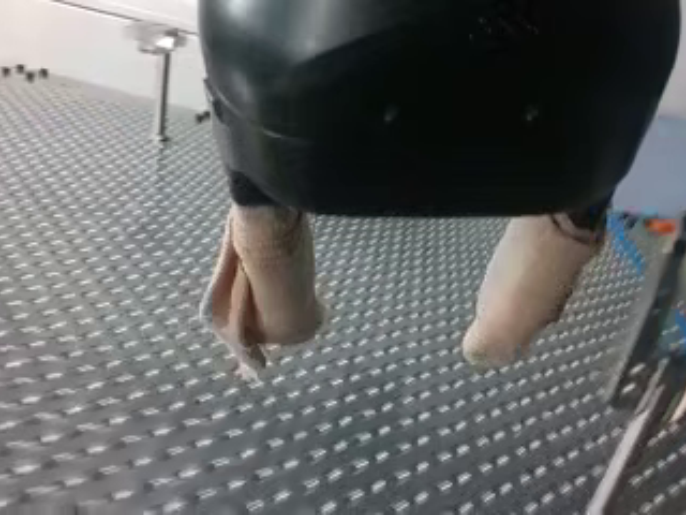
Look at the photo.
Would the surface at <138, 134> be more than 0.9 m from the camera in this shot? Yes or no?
no
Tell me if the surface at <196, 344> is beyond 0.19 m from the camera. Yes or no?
yes
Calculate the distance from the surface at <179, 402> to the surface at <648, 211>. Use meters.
0.663 m
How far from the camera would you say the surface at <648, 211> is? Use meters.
0.787 m
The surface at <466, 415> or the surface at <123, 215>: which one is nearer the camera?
the surface at <466, 415>
